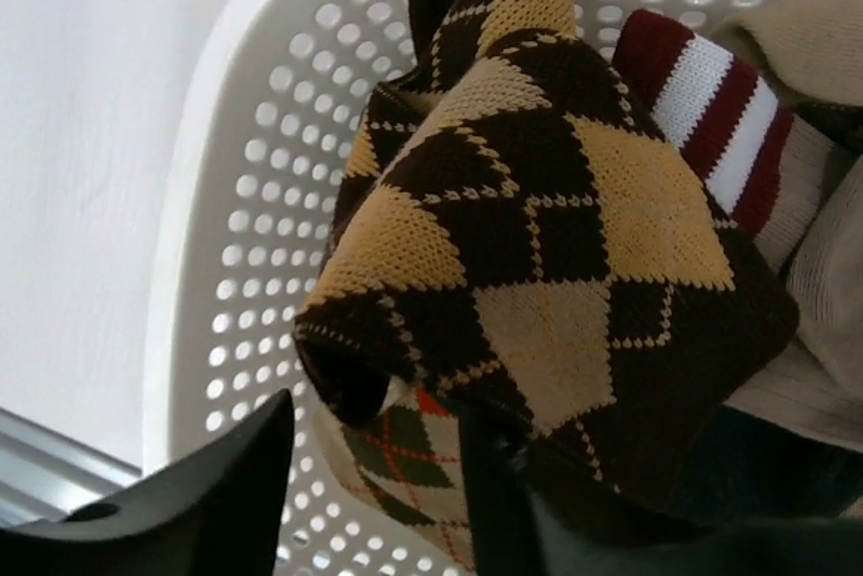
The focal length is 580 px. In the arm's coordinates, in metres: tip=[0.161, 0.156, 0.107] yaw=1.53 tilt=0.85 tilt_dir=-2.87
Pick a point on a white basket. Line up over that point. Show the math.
White basket: pixel (305, 39)
Where the gripper would land: (374, 397)
Gap right in the picture ≈ -0.032 m
Gap up in the picture ≈ 0.103 m
Picture right, in the arm's axes = (cos(yaw), sin(yaw)) = (cos(1.53), sin(1.53)) = (0.041, 0.999)
Picture up, in the arm's axes = (-sin(yaw), cos(yaw)) = (-0.999, 0.041)
Move = gap right · picture right + gap up · picture up = -0.032 · (0.041, 0.999) + 0.103 · (-0.999, 0.041) = (-0.104, -0.028) m
New position = tip + move = (0.161, 0.156) + (-0.104, -0.028) = (0.057, 0.128) m
Distance to move = √((-0.104)² + (-0.028)²) = 0.108 m
Already lined up (within 0.02 m)? 0.108 ≥ 0.02, so no
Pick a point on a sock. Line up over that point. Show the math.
Sock: pixel (766, 165)
Where the gripper would land: (374, 397)
Gap right in the picture ≈ 0.091 m
Gap up in the picture ≈ 0.059 m
Picture right, in the arm's axes = (cos(yaw), sin(yaw)) = (cos(1.53), sin(1.53)) = (0.041, 0.999)
Picture up, in the arm's axes = (-sin(yaw), cos(yaw)) = (-0.999, 0.041)
Move = gap right · picture right + gap up · picture up = 0.091 · (0.041, 0.999) + 0.059 · (-0.999, 0.041) = (-0.055, 0.093) m
New position = tip + move = (0.161, 0.156) + (-0.055, 0.093) = (0.106, 0.249) m
Distance to move = √((-0.055)² + 0.093²) = 0.108 m
Already lined up (within 0.02 m)? 0.108 ≥ 0.02, so no
